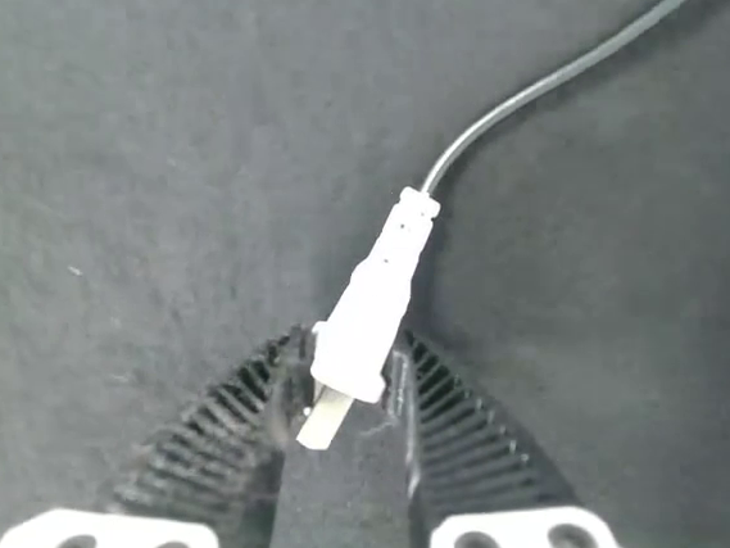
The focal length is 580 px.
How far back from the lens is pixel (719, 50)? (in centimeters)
Approx. 10.1 centimeters
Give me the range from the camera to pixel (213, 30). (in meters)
Approx. 0.107 meters
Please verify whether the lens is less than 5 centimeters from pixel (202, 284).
No
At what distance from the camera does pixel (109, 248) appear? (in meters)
Approx. 0.122 meters
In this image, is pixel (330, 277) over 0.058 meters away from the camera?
Yes
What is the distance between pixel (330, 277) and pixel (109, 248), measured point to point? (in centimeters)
Approx. 4.7 centimeters
